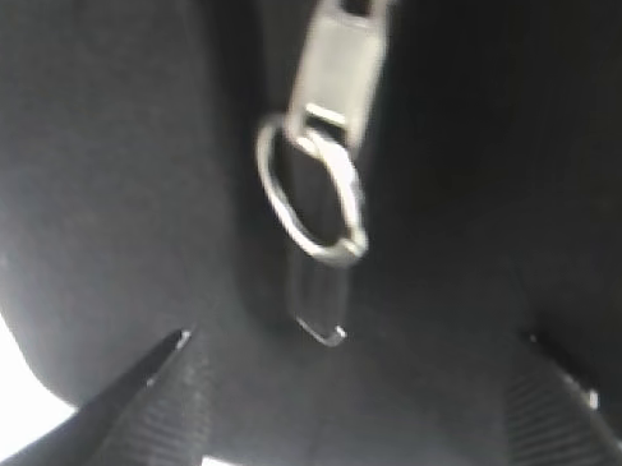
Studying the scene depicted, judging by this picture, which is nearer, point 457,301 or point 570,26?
point 570,26

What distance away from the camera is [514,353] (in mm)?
113

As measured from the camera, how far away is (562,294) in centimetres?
10.7

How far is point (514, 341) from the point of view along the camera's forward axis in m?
0.114

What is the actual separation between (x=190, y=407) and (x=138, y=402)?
0.063ft

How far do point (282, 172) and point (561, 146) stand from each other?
0.048 m

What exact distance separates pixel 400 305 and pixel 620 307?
3.9 centimetres

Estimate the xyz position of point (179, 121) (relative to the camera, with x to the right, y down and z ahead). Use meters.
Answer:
(-0.025, -0.021, 0.120)

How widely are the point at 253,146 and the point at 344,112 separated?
24mm

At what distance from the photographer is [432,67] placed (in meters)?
0.094

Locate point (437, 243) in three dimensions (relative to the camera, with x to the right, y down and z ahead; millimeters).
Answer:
(23, 2, 111)

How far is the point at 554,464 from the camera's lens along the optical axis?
95 mm

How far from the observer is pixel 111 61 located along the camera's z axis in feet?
0.384

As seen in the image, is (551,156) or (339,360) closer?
(551,156)

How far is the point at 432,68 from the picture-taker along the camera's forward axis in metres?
0.094

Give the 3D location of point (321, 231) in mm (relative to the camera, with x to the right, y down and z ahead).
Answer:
(2, 0, 117)

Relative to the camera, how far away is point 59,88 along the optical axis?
12.3 centimetres

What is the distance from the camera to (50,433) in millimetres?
85

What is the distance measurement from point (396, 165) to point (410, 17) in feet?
0.081
